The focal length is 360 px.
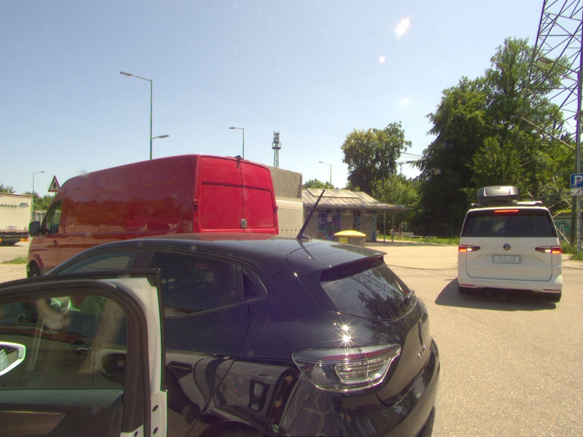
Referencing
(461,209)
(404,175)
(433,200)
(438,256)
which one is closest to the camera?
(438,256)

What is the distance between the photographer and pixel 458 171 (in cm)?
4903

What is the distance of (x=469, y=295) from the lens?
7.72 metres

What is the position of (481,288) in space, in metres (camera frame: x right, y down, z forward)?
(3.86, 1.34, 6.94)

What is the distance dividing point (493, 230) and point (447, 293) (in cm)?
166

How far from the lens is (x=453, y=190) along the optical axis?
4827 centimetres

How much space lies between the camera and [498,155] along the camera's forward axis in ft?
103

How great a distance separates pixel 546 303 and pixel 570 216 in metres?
36.7

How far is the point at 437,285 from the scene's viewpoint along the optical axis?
913 centimetres

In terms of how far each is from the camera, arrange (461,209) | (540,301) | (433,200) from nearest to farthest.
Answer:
1. (540,301)
2. (461,209)
3. (433,200)

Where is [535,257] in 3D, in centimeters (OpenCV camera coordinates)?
(466, 71, 652)

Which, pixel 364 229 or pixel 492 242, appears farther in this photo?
pixel 364 229

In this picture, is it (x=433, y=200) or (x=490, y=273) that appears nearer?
(x=490, y=273)

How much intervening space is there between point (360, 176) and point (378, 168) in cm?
427

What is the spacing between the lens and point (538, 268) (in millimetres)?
6474

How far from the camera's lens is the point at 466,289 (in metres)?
7.39

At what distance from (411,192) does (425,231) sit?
686 inches

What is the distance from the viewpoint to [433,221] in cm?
5360

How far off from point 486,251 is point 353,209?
21493mm

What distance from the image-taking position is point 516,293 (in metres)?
7.67

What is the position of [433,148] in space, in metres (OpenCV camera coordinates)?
(21.36, -9.85, 51.89)

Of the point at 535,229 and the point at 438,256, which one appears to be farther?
the point at 438,256

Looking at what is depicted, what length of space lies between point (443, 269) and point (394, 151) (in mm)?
53827
